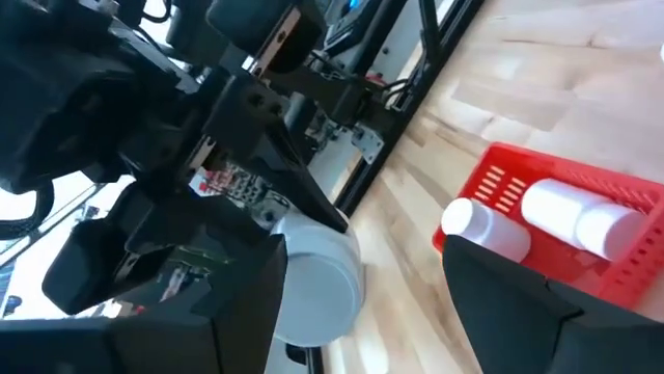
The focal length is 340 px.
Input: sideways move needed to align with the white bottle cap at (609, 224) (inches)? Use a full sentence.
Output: Relative to the jaws, the side-to-side position of the white bottle cap at (609, 224) is 6.5 in right.
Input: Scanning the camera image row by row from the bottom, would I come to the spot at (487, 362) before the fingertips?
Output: Yes.
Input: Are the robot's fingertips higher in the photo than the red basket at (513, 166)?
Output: No.
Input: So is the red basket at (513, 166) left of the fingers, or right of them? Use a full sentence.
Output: Relative to my fingers, the red basket is on my right.
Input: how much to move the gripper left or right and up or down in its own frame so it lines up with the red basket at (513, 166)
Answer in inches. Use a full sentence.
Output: The sideways and vertical offset from the gripper's axis to the red basket at (513, 166) is 6.2 in right and 1.3 in down.
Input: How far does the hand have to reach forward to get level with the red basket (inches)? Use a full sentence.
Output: The forward offset of the red basket from the gripper's fingertips along the gripper's axis is 8.2 in.
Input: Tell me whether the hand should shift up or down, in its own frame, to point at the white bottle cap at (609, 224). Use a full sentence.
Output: For pointing at the white bottle cap at (609, 224), the required vertical shift in the end effector's frame is down.
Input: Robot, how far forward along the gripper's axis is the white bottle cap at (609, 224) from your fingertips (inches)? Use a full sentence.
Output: Counting only the direction the gripper points, the white bottle cap at (609, 224) is ahead of the jaw tips by 3.8 in.
